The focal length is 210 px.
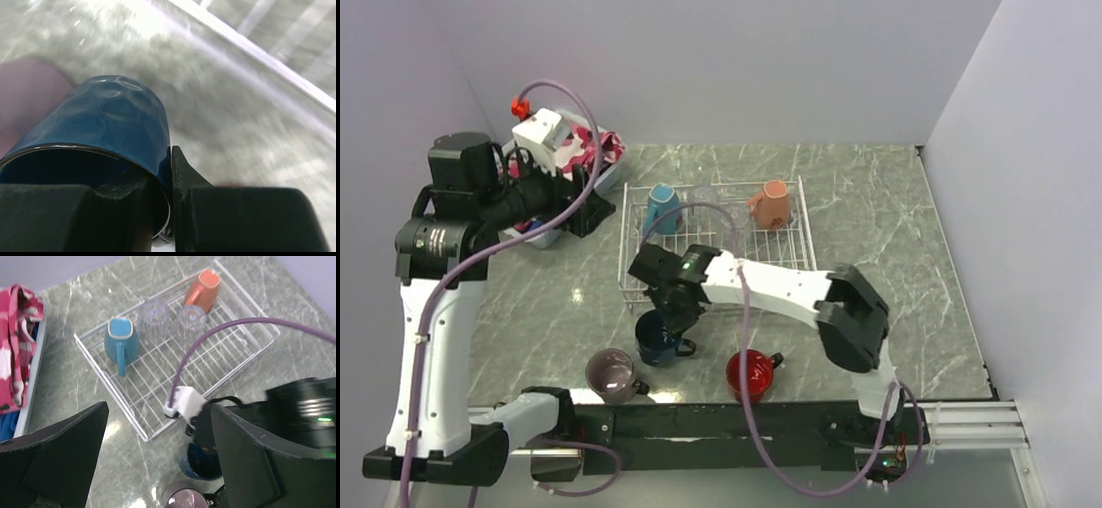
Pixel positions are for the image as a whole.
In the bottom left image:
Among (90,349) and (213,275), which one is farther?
(90,349)

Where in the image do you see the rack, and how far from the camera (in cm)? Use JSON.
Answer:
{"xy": [157, 376], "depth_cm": 55.3}

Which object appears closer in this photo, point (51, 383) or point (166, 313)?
point (166, 313)

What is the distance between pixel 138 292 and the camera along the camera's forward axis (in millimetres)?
619

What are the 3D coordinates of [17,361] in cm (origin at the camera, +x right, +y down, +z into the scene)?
(-28.2, -4.0, 38.2)

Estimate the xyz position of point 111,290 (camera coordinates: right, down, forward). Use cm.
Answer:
(-16.6, -27.5, 60.7)

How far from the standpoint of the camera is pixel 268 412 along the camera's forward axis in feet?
0.808

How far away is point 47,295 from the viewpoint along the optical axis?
1.880ft

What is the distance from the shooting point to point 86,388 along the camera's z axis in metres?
0.516

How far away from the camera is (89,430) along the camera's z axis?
4.58 inches

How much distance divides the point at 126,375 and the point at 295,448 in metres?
0.495

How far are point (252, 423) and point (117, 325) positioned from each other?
312 millimetres

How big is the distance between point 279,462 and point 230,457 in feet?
0.157

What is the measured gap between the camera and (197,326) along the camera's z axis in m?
0.466

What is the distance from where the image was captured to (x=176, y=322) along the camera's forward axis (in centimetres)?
47.9

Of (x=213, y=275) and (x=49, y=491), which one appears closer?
(x=49, y=491)

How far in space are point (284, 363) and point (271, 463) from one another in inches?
25.92

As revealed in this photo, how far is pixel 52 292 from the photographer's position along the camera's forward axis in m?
0.577
